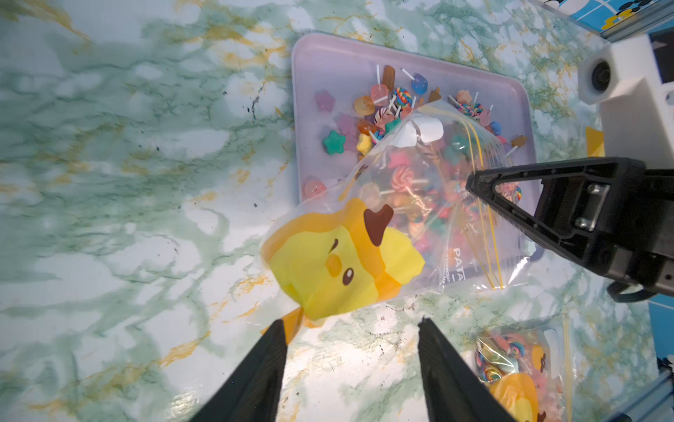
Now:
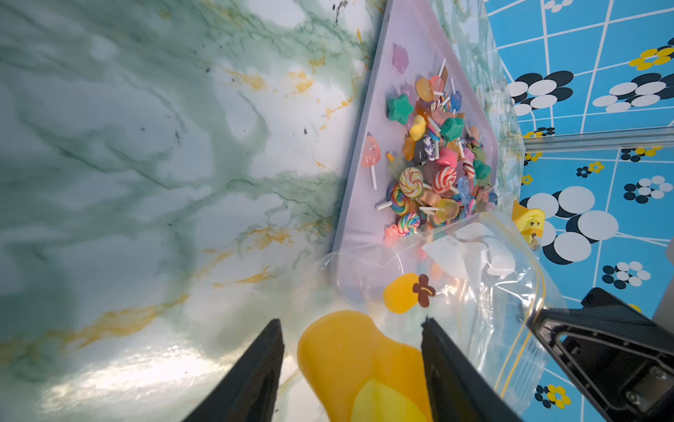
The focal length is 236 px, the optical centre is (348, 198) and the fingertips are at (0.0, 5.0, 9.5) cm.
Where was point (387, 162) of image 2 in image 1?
[340, 188]
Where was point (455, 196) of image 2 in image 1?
[426, 186]
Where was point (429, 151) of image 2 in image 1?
[376, 162]
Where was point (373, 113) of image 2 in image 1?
[311, 158]
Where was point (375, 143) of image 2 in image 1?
[317, 183]
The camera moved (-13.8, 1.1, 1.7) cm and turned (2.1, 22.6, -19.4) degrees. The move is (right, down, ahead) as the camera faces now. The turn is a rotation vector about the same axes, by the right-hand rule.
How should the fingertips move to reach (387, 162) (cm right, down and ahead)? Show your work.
Match in image 1: (340, 188)
Lens distortion: small
Corrected for the turn = (340, 188) rotated by (-2.1, -22.6, 19.4) degrees = (245, 177)
Parallax in x = 245 - 387 = -142 px
Pixels from centre = 245 - 348 = -103 px
Depth = (focal length × move right - pixels from centre × move ahead) / parallax = (236 × (-13.8) - (-103) × 1.7) / (-142) = (-3256.8 - (-175.1)) / (-142) = -3081.7 / (-142) = 21.7 cm
Right of the camera ≈ 3.6 cm
Down from the camera ≈ -3.1 cm
From the fingertips = (right, down, depth) - fingertips = (3.6, -3.1, 21.7) - (0.0, 5.0, 9.5) = (3.6, -8.1, 12.2) cm
Between the fingers? no
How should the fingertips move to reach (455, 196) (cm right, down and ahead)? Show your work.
Match in image 1: (426, 186)
Lens distortion: small
Corrected for the turn = (426, 186) rotated by (-2.1, -22.6, 19.4) degrees = (330, 205)
Parallax in x = 330 - 455 = -125 px
Pixels from centre = 330 - 348 = -18 px
Depth = (focal length × move right - pixels from centre × move ahead) / parallax = (236 × (-13.8) - (-18) × 1.7) / (-125) = (-3256.8 - (-30.6)) / (-125) = -3226.2 / (-125) = 25.8 cm
Right of the camera = (x - centre x) × depth / focal length = (455 - 348) × 25.8 / 236 = 11.7 cm
Down from the camera = (y - centre y) × depth / focal length = (196 - 198) × 25.8 / 236 = -0.2 cm
From the fingertips = (right, down, depth) - fingertips = (11.7, -0.2, 25.8) - (0.0, 5.0, 9.5) = (11.7, -5.2, 16.3) cm
Between the fingers? no
